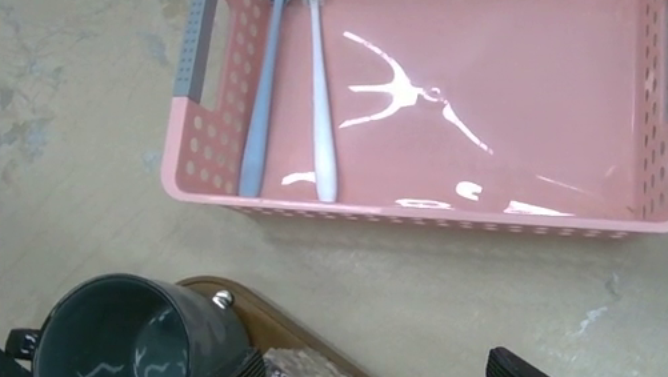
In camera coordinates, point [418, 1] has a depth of 0.426 m.
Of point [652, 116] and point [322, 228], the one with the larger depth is point [322, 228].
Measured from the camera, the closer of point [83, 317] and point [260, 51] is point [83, 317].
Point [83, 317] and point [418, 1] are 0.305 m apart.
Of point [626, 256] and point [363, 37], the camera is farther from point [363, 37].
